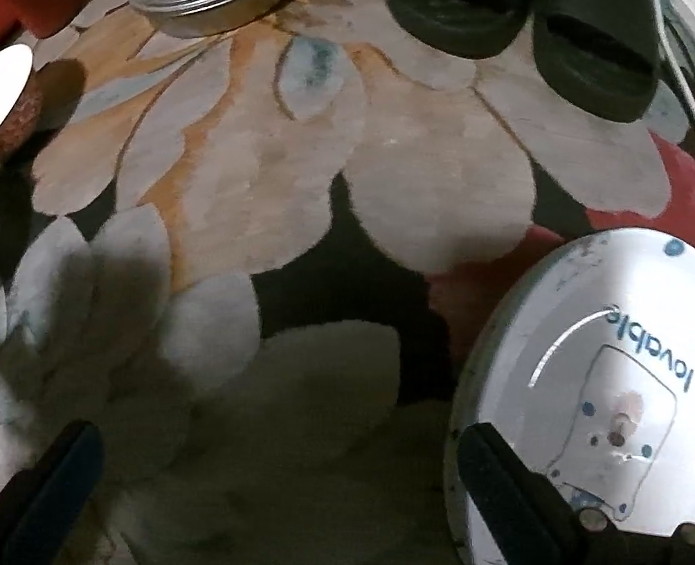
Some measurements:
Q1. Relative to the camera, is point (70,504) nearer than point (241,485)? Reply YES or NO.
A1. YES

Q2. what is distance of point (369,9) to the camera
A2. About 0.260 meters

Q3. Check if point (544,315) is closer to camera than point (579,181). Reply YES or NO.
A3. YES

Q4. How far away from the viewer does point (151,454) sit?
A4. About 0.202 meters

